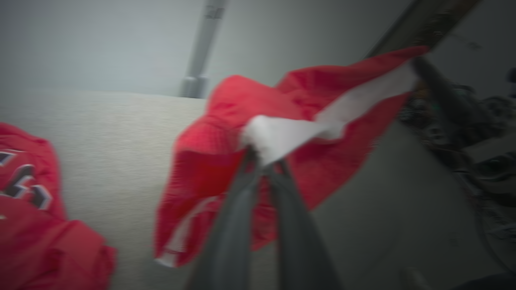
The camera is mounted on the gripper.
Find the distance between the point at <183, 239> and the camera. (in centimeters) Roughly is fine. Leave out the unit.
19
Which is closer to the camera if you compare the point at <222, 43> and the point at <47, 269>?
point at <47, 269>
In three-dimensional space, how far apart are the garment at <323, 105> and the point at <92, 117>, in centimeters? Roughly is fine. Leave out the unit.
37
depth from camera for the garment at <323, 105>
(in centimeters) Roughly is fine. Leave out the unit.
21
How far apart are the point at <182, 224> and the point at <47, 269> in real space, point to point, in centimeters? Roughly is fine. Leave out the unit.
14
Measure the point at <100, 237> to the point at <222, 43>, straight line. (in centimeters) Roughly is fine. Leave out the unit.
68
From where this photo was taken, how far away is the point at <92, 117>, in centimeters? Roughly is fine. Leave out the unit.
32
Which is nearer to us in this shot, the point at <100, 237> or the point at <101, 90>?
point at <100, 237>
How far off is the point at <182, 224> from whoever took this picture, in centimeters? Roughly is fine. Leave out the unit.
18
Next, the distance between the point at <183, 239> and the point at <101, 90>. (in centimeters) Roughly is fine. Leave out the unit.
67
